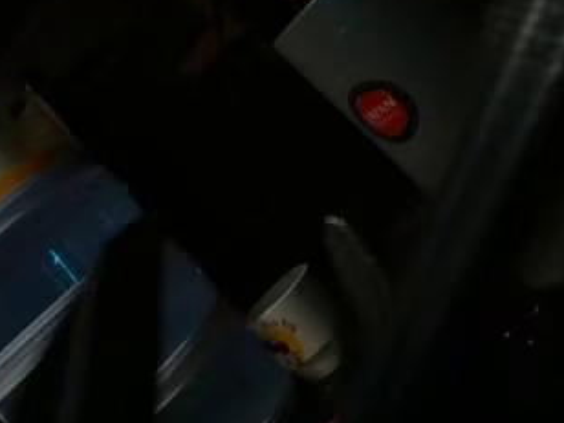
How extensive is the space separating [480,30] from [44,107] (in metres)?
0.414

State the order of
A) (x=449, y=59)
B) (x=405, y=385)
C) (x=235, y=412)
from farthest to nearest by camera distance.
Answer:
(x=235, y=412), (x=449, y=59), (x=405, y=385)

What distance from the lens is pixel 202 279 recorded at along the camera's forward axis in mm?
688

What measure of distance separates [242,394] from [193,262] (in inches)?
5.07

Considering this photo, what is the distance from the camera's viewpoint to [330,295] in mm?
668

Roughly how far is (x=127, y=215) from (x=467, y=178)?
0.616 meters

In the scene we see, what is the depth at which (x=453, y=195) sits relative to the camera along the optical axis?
0.095 m

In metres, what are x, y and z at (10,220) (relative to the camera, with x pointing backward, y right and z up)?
(-0.606, -0.231, -0.008)

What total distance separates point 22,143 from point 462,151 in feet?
2.009

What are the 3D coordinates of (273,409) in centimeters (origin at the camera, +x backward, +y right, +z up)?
(-64.0, -0.9, -16.3)

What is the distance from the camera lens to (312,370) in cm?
65.7

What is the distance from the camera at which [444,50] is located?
1.440 ft

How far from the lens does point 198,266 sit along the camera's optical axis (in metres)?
0.698

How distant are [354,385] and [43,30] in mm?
703

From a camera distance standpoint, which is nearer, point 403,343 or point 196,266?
point 403,343

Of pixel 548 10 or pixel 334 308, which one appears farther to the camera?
pixel 334 308

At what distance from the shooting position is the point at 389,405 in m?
0.074

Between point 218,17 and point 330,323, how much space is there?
0.284 meters

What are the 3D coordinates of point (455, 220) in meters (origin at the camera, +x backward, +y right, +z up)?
(-0.086, 0.019, -0.001)

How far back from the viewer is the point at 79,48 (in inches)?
27.68

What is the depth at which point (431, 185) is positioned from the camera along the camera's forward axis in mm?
495

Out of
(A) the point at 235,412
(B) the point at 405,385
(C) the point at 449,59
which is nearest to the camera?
(B) the point at 405,385

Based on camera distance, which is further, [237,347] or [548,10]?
[237,347]
